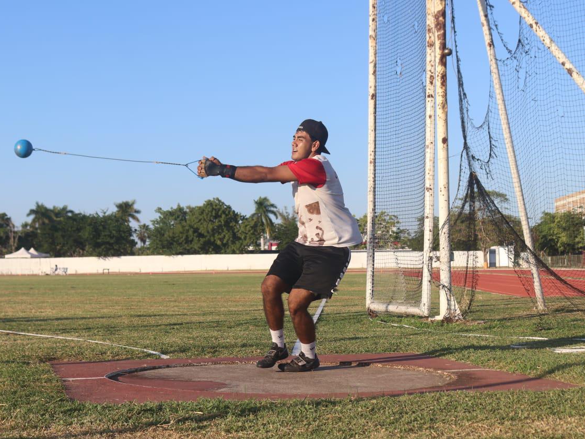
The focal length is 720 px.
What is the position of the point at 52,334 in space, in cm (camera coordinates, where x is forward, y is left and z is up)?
(1122, 380, -182)

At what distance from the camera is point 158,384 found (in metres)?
6.01

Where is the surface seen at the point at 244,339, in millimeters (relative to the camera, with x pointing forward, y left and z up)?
(9903, 661, -1663)

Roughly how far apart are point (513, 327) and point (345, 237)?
19.1 feet

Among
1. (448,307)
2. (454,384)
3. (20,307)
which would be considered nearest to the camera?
(454,384)

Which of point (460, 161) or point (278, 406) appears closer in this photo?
point (278, 406)

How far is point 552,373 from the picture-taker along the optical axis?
637cm

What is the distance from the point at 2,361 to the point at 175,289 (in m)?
23.8

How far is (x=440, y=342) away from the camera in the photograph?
9234 mm

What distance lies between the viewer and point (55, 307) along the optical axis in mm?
19249

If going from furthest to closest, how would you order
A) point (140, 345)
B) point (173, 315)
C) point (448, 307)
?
1. point (173, 315)
2. point (448, 307)
3. point (140, 345)

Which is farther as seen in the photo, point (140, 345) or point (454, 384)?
point (140, 345)

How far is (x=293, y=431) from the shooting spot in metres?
4.13

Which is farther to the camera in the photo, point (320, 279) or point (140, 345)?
point (140, 345)

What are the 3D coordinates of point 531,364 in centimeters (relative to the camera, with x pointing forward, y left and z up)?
(682, -224, -135)

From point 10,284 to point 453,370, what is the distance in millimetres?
40479

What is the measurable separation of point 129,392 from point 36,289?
3091 centimetres

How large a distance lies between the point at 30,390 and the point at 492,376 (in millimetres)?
3881

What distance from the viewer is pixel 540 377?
627 centimetres

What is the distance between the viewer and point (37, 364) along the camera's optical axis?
23.8 ft

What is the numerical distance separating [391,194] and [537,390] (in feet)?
29.0

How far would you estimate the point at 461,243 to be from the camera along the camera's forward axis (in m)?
13.0

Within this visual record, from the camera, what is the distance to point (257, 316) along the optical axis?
48.5 ft
